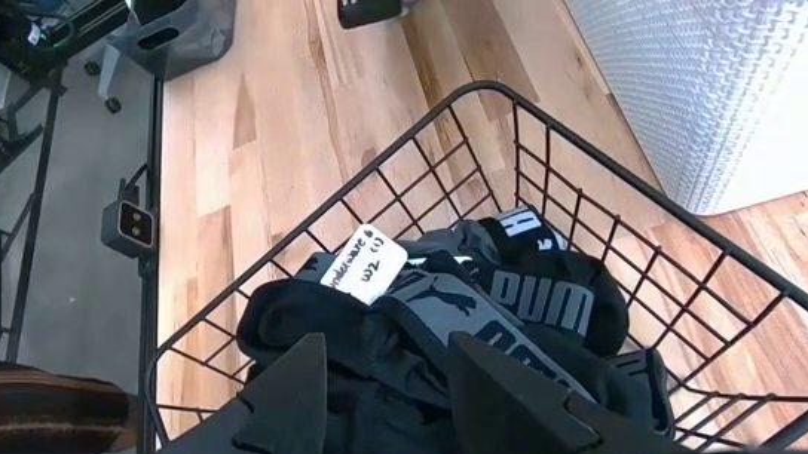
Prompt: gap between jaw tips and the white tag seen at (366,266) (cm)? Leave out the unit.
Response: 17.8

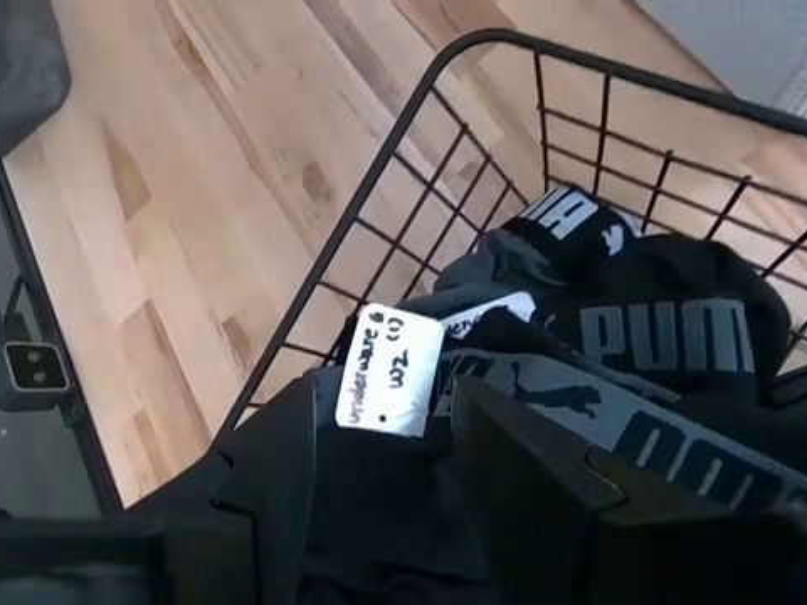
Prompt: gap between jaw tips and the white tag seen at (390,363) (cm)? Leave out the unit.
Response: 10.4

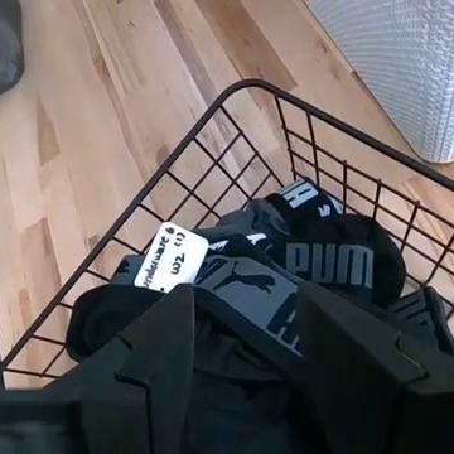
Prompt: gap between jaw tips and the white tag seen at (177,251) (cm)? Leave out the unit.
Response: 16.4

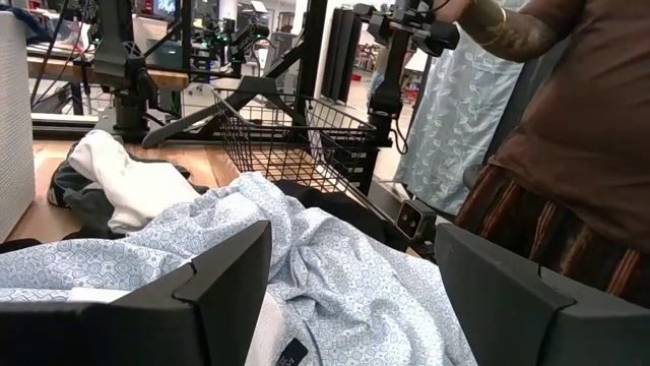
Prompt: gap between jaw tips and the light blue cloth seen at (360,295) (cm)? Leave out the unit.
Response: 18.8

